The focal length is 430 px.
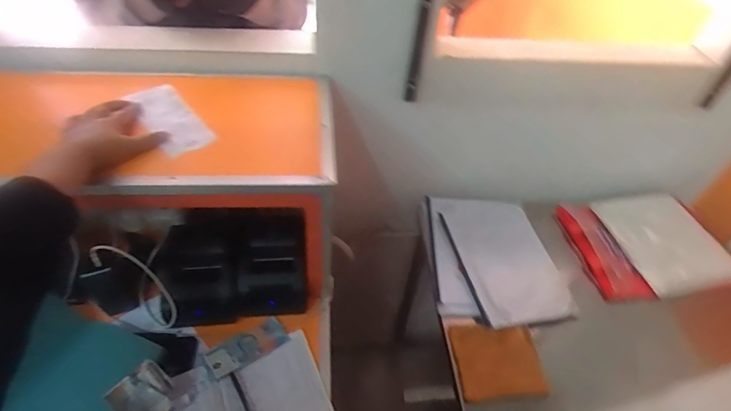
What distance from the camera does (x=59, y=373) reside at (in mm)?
755

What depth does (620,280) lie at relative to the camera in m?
0.94

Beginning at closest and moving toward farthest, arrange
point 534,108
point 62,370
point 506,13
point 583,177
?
1. point 62,370
2. point 534,108
3. point 583,177
4. point 506,13

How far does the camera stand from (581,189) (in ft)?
3.66

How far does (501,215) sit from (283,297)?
52.2cm

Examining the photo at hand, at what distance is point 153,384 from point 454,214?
27.00 inches

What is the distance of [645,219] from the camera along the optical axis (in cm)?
105.3

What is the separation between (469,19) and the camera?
1835 millimetres

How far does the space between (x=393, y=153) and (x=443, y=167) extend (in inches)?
5.49

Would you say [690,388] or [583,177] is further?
[583,177]

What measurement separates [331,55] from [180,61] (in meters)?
0.30

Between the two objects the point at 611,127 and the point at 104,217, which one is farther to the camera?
the point at 611,127

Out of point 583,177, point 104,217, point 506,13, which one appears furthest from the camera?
point 506,13

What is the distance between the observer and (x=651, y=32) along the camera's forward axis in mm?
1917

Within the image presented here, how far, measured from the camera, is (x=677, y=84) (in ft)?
3.06

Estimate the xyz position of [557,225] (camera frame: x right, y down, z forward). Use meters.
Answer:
(0.444, 0.047, 1.005)

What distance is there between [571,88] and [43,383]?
117.5 cm

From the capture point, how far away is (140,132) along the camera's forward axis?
678 millimetres

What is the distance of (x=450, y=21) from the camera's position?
1.09m

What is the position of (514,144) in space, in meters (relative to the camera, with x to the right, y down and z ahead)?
(0.357, -0.146, 1.043)

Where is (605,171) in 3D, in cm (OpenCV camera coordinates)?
(59.8, -8.5, 108.2)

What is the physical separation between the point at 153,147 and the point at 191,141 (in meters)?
0.06
